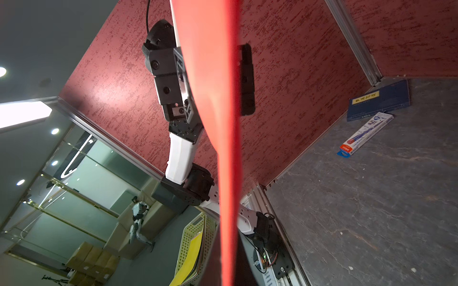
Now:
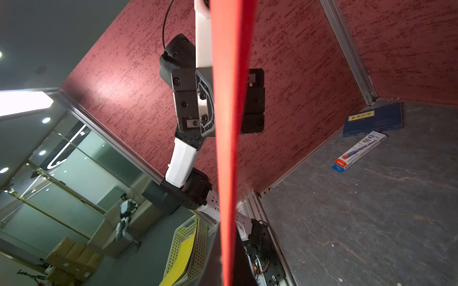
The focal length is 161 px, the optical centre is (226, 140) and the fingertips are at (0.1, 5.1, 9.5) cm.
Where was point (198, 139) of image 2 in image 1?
[192, 131]
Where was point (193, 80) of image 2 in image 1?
[173, 62]
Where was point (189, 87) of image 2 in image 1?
[170, 70]
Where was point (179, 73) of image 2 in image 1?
[156, 55]
